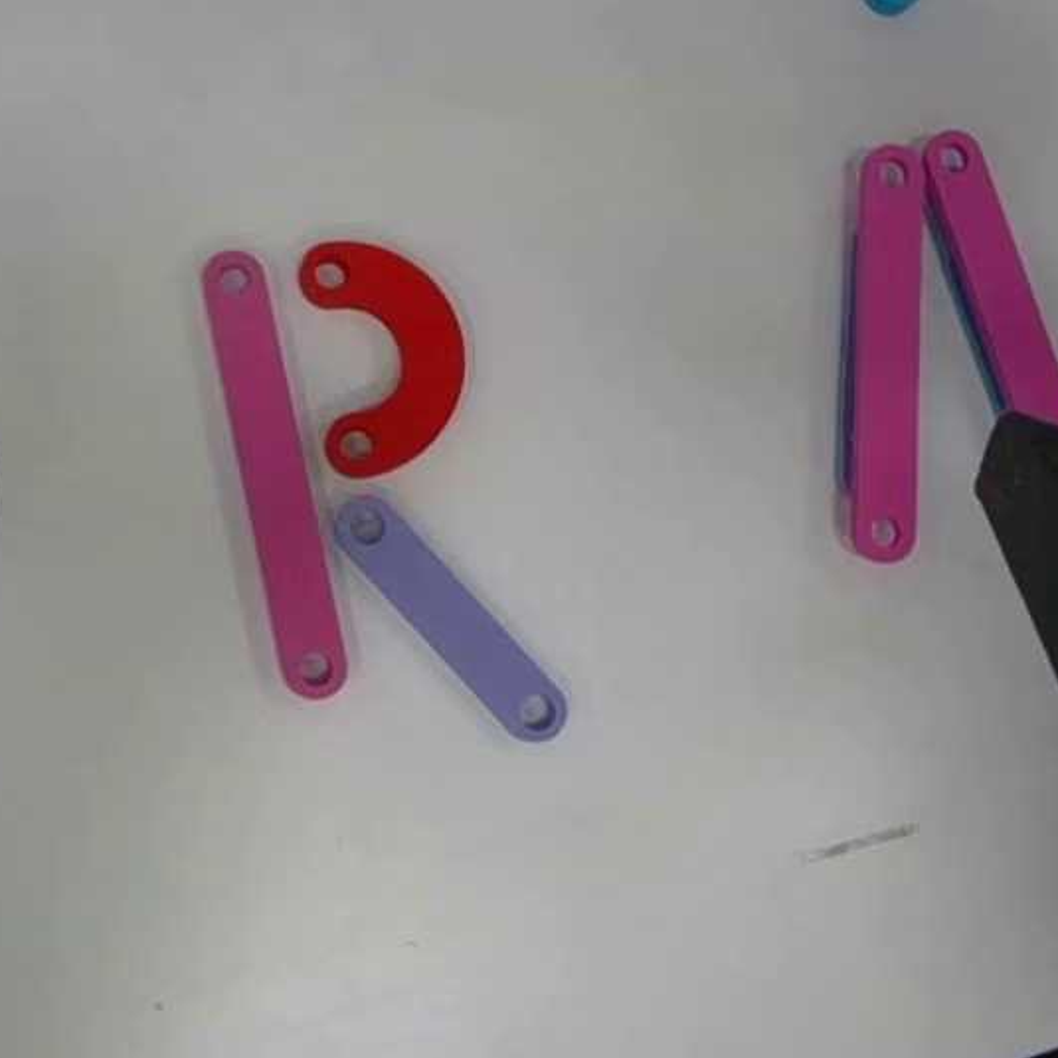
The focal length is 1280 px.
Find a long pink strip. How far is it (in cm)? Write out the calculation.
Location: (882, 339)
Edge pixels: (878, 560), (887, 147)
Apparent size = sqrt((887 - 878)**2 + (560 - 147)**2) = 413 px
True size ~ 13.0 cm
Distance from the camera = focal length * true size / apparent size = 1280 * 13.0 / 413 = 40.3 cm
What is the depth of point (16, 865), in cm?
34.0
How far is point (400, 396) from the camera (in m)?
0.37
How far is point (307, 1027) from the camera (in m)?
0.35
